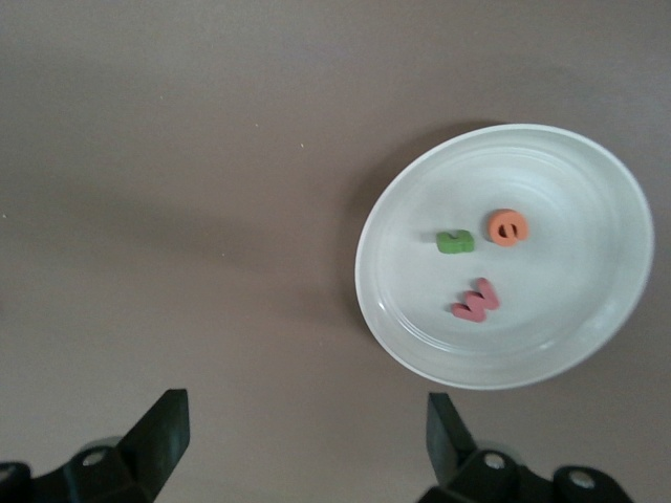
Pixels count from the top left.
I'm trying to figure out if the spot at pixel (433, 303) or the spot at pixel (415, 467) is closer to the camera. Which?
spot at pixel (433, 303)

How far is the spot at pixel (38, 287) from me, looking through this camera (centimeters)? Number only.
33.4

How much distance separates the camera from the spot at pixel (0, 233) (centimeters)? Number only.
31.8

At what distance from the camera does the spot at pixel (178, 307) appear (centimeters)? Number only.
33.3

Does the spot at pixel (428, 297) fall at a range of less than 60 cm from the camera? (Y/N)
Y

